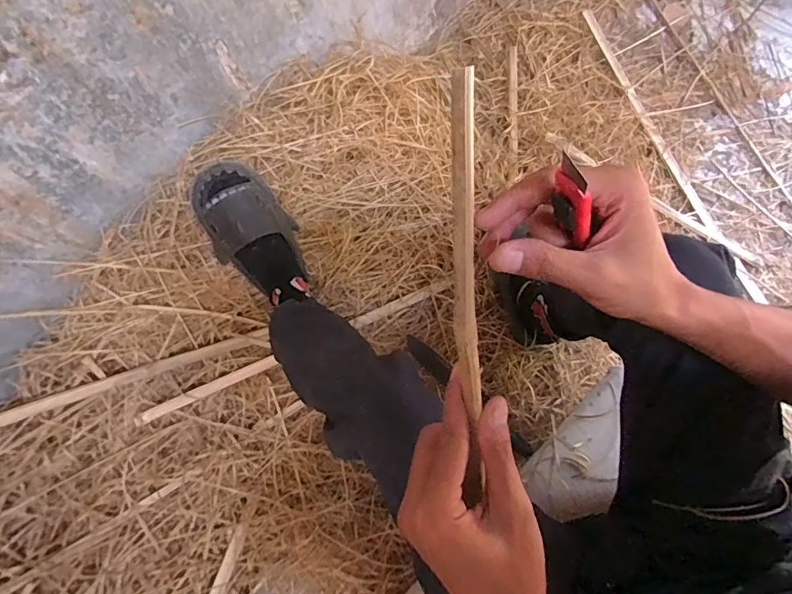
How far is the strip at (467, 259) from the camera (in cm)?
27.2
